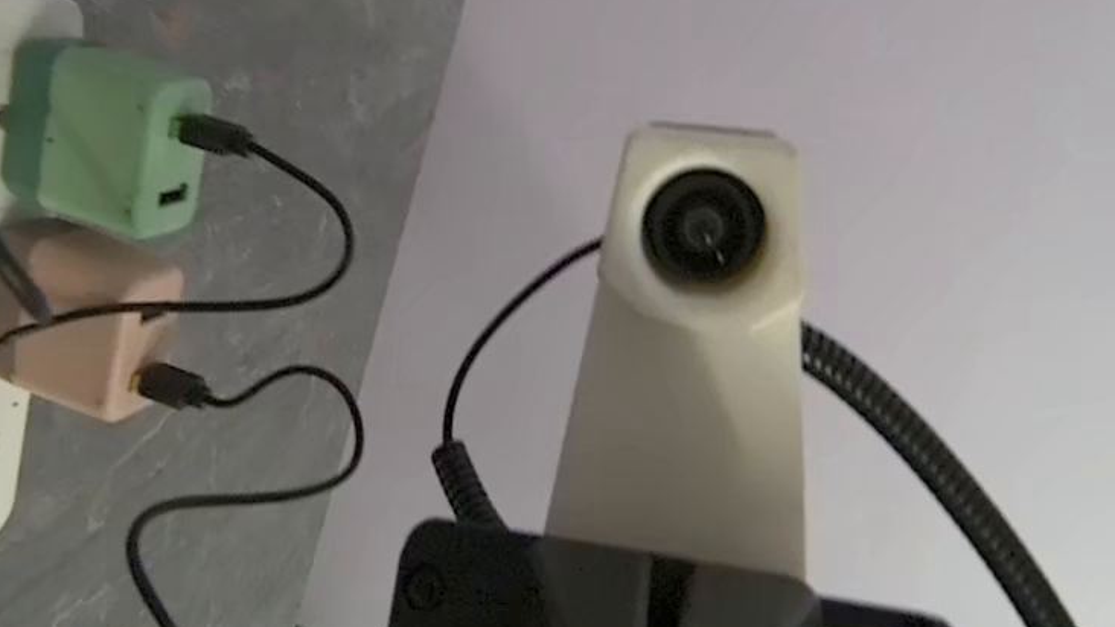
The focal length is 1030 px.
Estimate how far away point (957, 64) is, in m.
0.677
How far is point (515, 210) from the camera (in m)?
0.737
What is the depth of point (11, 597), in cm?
39.3
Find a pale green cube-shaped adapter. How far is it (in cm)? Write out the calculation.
Position in the image: (95, 155)
Opposite edges: (84, 224), (125, 52)
Size in the image = sqrt((125 - 84)^2 + (224 - 52)^2) = 177 px
Actual size: about 4.4 cm
Distance = focal length * actual size / size in the image = 1030 * 4.4 / 177 = 25.6 cm
